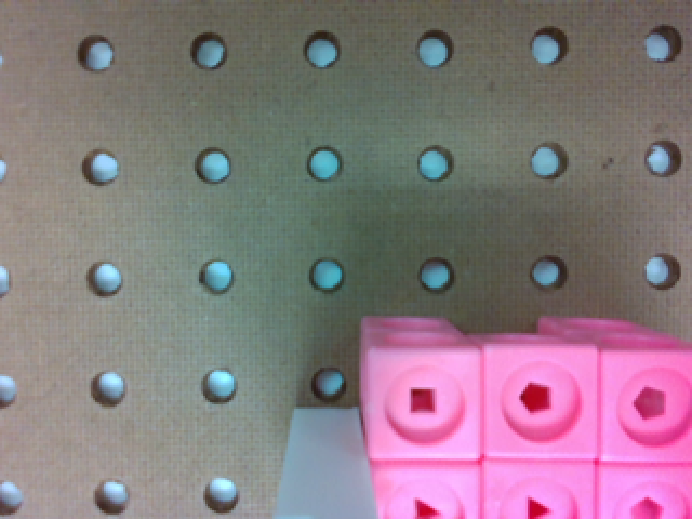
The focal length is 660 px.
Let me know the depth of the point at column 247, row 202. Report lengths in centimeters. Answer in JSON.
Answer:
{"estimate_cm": 15.0}
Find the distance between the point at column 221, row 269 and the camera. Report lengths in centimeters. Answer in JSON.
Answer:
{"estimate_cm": 15.2}
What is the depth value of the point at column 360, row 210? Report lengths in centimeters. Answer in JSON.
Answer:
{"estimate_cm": 15.0}
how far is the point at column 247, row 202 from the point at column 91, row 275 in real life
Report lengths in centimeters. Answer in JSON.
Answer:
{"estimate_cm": 3.9}
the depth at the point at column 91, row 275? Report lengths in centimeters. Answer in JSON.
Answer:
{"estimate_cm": 15.1}
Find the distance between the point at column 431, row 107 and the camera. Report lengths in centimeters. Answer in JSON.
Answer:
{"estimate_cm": 14.9}
